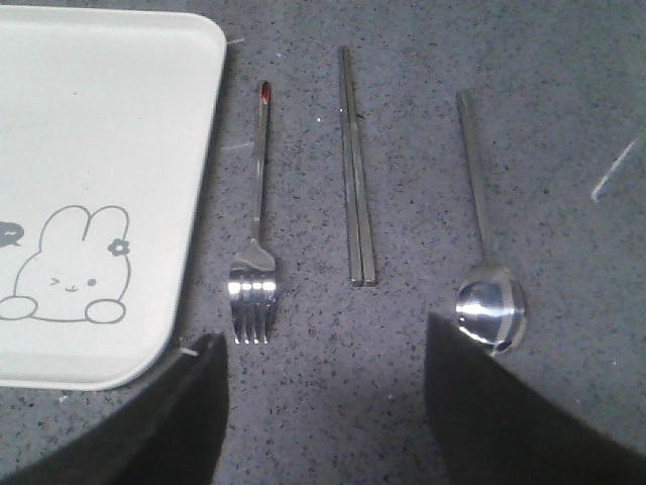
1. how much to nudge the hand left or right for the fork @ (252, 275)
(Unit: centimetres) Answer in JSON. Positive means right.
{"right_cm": -4.1}
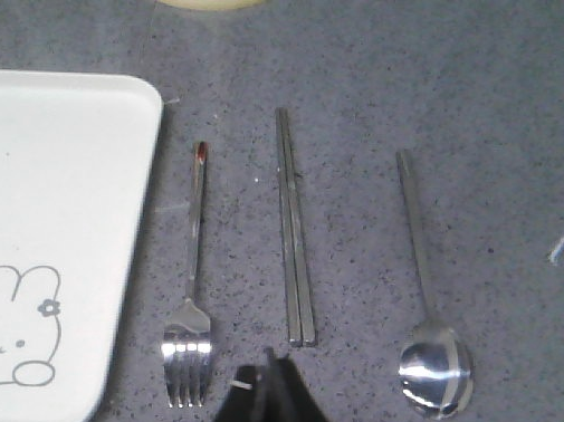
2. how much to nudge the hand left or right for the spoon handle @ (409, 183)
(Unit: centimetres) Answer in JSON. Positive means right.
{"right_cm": 9.3}
